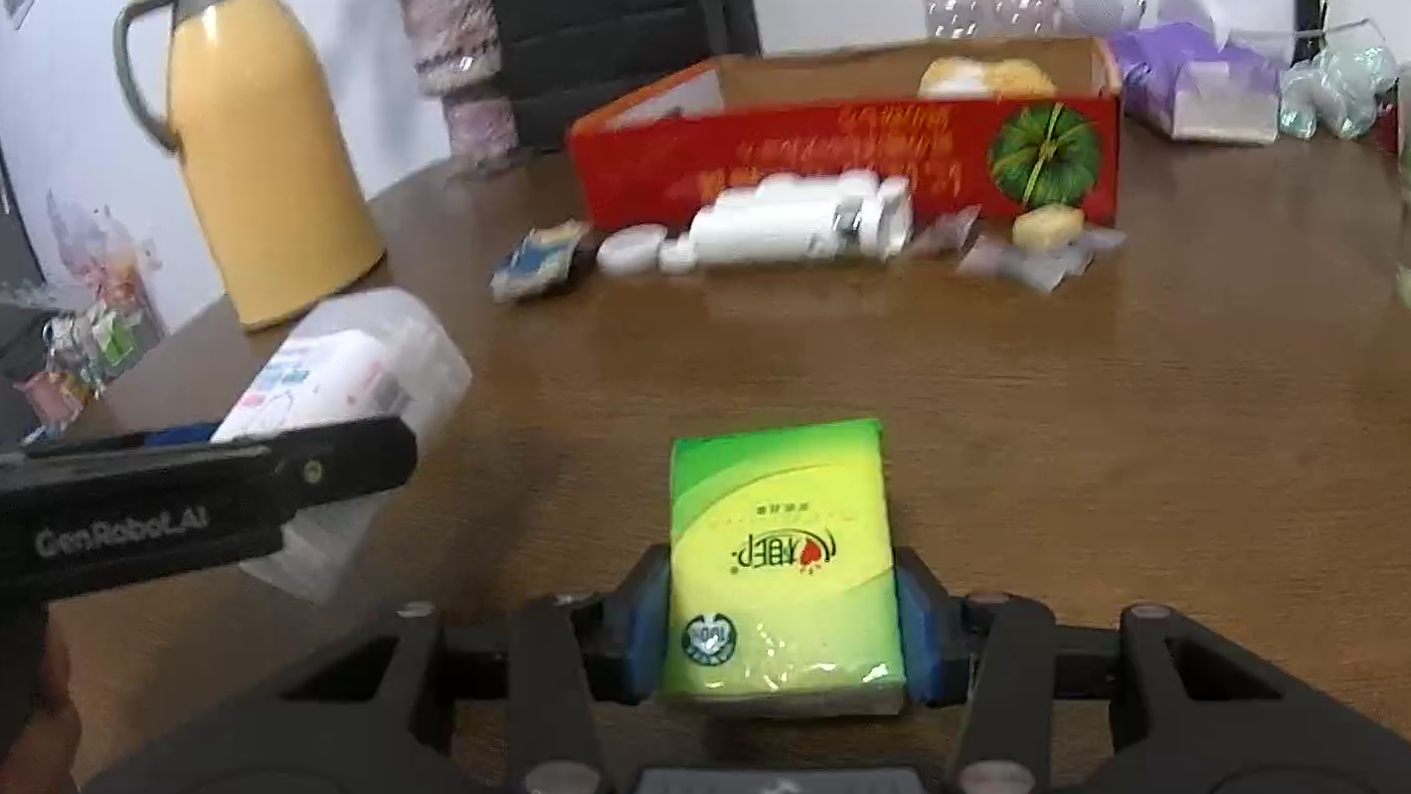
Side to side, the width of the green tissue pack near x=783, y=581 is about 3.8 centimetres.
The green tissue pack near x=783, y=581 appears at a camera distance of 12.2 centimetres.
